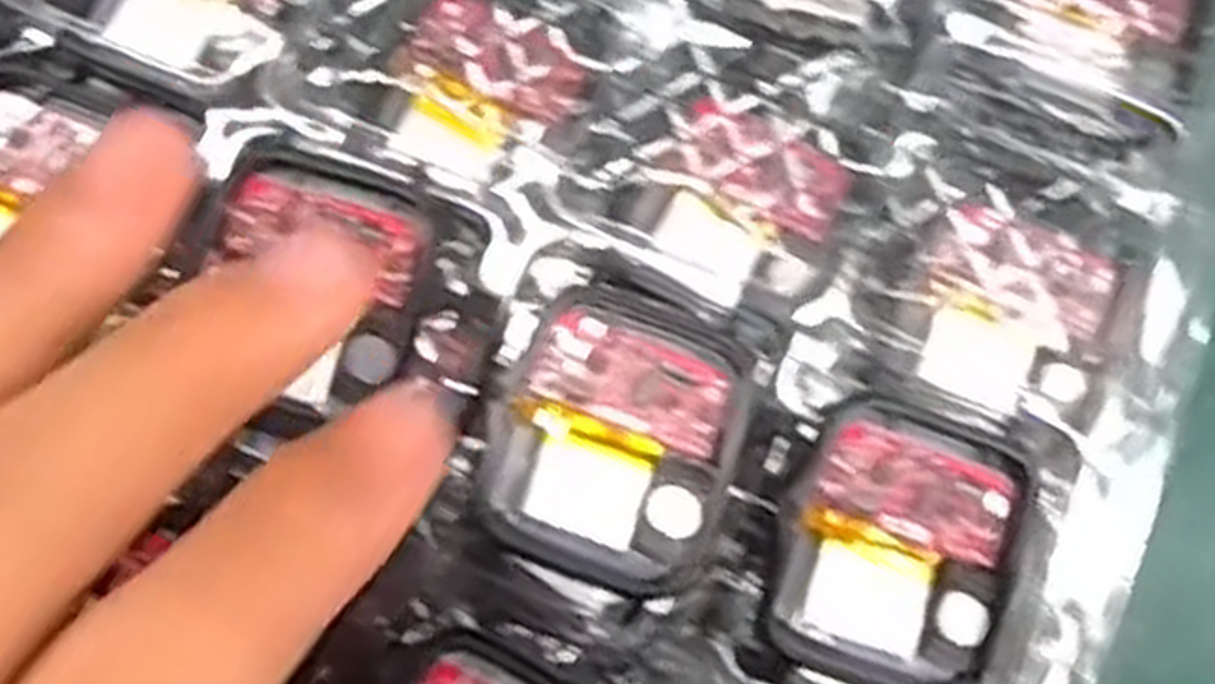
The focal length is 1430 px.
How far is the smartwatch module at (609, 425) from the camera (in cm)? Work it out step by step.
Endpoints: (669, 319), (560, 569)
Real span: about 4.3 cm
Span in the image = sqrt((669 - 560)^2 + (569 - 319)^2) = 273 px
Distance from the camera = focal length * real span / span in the image = 1430 * 4.3 / 273 = 22.5 cm
